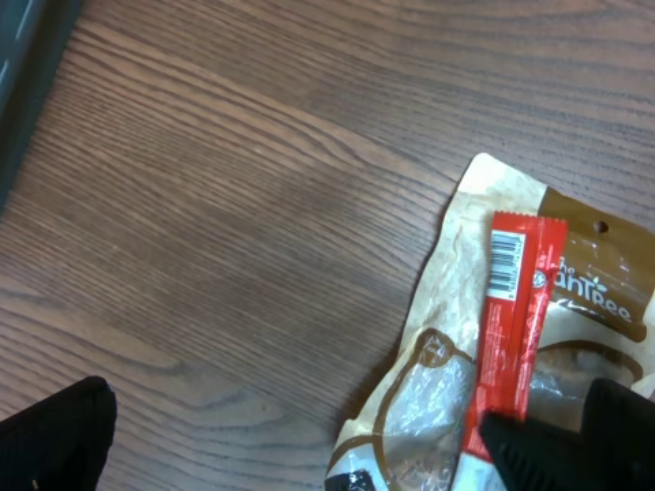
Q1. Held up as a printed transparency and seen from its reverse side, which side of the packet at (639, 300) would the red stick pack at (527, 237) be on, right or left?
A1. right

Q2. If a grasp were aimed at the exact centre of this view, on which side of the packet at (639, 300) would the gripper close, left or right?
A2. left

